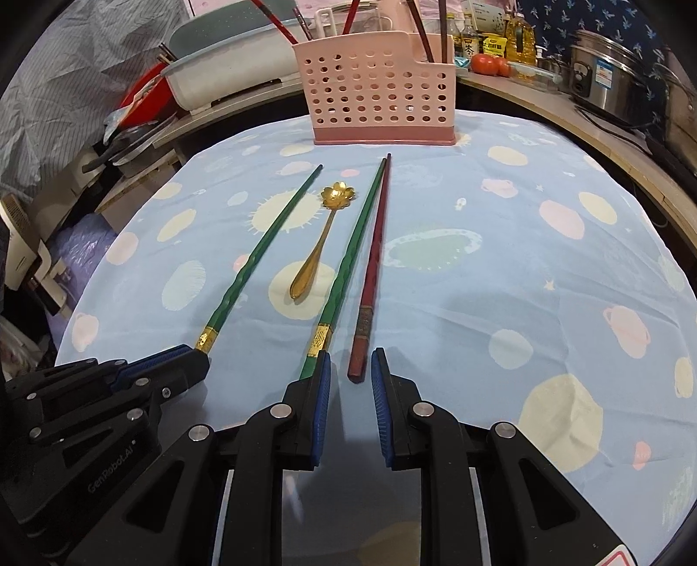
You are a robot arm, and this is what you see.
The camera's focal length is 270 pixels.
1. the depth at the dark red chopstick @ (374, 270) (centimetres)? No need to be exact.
16 centimeters from the camera.
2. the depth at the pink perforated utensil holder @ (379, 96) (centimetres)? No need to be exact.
25 centimeters from the camera.
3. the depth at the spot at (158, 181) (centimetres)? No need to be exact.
56 centimeters from the camera.
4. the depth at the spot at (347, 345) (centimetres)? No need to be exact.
13 centimeters from the camera.
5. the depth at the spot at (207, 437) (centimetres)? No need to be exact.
6 centimeters from the camera.
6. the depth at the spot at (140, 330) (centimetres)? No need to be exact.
16 centimeters from the camera.
